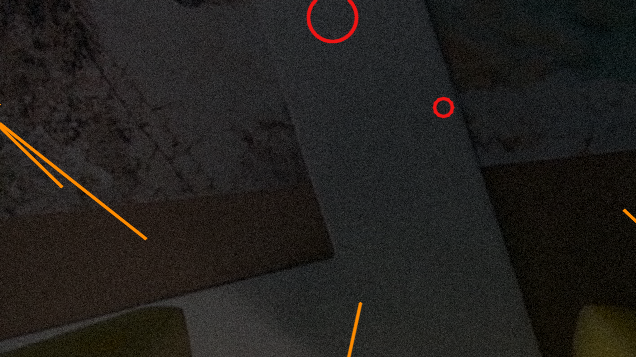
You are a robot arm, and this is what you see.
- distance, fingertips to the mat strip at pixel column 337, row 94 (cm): 3.5
